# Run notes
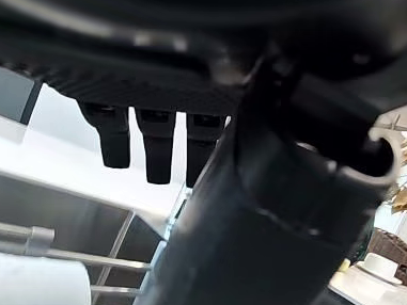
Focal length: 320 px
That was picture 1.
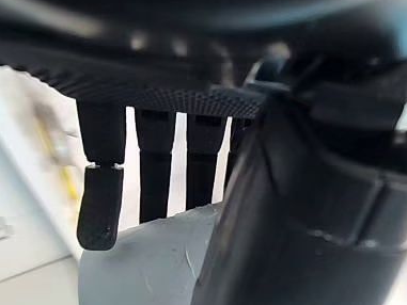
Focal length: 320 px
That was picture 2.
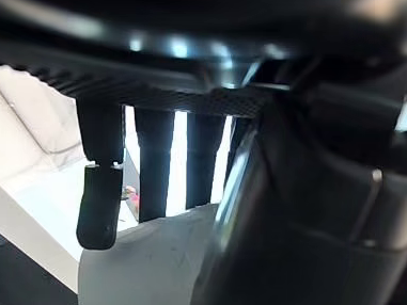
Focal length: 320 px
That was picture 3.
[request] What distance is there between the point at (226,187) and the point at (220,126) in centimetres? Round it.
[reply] 6 cm
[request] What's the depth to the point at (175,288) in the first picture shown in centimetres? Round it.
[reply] 6 cm
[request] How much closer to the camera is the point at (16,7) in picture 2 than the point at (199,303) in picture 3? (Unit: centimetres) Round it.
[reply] 2 cm
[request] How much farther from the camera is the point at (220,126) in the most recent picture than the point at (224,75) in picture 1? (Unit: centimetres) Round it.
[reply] 7 cm
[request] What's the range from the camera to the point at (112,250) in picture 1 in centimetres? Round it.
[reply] 48 cm
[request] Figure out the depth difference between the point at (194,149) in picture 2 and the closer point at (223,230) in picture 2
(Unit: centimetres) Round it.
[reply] 7 cm
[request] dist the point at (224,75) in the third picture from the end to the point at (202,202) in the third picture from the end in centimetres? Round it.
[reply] 2 cm
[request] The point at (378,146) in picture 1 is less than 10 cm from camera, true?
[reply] yes
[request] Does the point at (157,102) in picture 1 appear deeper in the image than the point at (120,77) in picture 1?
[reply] yes
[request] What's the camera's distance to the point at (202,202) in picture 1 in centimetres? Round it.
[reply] 6 cm
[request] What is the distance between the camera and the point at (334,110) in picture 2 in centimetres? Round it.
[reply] 5 cm
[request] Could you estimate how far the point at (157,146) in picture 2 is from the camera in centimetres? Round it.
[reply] 15 cm
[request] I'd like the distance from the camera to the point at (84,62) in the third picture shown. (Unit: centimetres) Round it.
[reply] 6 cm
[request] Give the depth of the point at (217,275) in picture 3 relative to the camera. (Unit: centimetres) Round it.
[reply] 7 cm
